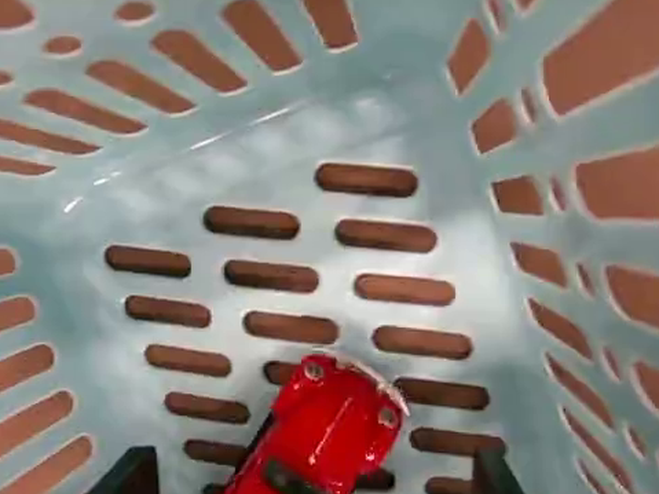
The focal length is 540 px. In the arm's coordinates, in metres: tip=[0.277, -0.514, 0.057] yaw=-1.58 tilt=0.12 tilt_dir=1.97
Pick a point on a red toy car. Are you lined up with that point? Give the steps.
Red toy car: pixel (296, 476)
Going straight down, the gripper lands at: (330, 428)
Gap right in the picture ≈ -0.011 m
Gap up in the picture ≈ -0.015 m
Picture right, in the arm's axes = (cos(yaw), sin(yaw)) = (cos(-1.58), sin(-1.58)) = (-0.009, -1.000)
Picture up, in the arm's axes = (-sin(yaw), cos(yaw)) = (1.000, -0.009)
Move = gap right · picture right + gap up · picture up = -0.011 · (-0.009, -1.000) + (-0.015) · (1.000, -0.009) = (-0.015, 0.011) m
Goal = tip + move = (0.277, -0.514) + (-0.015, 0.011) = (0.262, -0.503) m
Length of the move = √((-0.015)² + 0.011²) = 0.019 m
Lined up (within 0.02 m)? 0.019 < 0.02, so yes
